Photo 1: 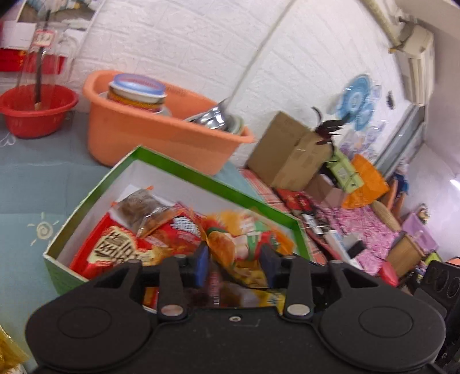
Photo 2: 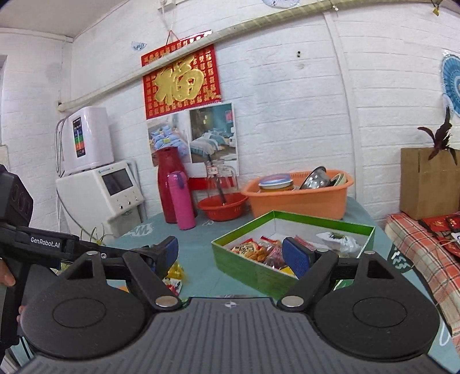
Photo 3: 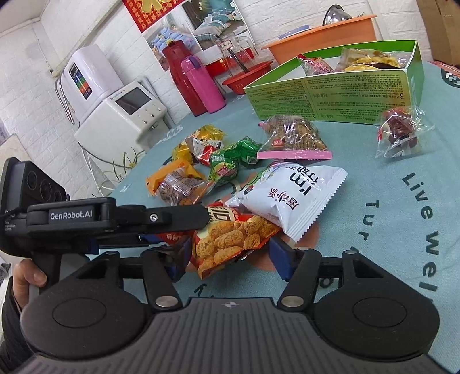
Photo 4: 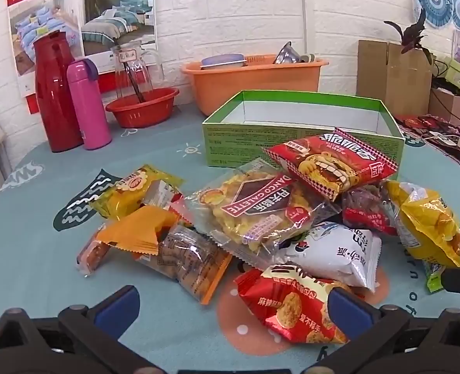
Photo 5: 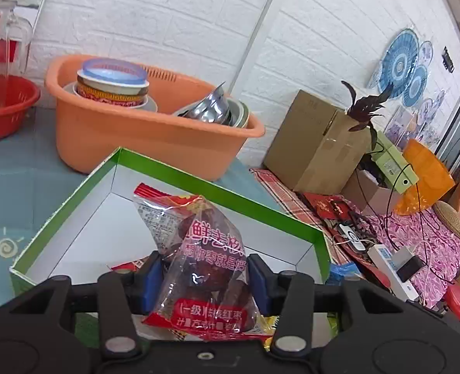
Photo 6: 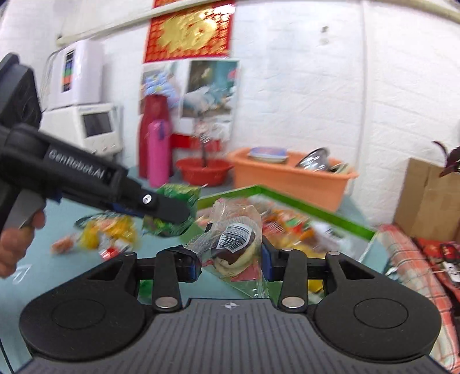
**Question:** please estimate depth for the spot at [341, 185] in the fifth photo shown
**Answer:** About 34.2 inches

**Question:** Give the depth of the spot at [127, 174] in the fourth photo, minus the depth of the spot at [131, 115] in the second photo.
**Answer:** -17.9 inches

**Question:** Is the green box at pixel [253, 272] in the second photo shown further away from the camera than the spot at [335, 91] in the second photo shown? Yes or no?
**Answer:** No

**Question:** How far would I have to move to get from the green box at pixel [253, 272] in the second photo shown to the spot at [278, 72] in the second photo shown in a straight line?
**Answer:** About 26.9 inches

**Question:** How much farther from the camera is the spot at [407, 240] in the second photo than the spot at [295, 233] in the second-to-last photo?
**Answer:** 5.2 inches

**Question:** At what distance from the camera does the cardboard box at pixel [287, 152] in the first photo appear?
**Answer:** About 27.5 inches

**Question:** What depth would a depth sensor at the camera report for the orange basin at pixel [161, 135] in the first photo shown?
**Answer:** About 11.2 inches

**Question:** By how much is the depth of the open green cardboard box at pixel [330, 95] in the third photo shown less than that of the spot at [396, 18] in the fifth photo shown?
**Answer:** 20.5 inches

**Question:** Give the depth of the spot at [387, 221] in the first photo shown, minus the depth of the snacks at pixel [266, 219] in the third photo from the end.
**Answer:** 49.3 inches

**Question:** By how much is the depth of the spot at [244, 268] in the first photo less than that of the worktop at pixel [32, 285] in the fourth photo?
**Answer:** 3.9 inches

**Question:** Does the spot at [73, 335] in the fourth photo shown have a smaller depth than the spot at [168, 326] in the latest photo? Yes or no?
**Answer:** No

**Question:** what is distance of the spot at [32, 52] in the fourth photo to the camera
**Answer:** About 22.4 inches

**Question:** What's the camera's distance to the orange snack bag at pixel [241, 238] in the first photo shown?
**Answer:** About 5.9 inches

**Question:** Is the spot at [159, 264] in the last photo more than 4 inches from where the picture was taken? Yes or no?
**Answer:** No

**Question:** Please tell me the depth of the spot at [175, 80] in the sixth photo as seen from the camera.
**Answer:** About 27.6 inches

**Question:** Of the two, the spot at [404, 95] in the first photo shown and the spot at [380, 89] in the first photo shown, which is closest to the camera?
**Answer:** The spot at [380, 89] in the first photo shown

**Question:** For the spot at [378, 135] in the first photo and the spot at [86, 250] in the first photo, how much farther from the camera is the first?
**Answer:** About 47.6 inches

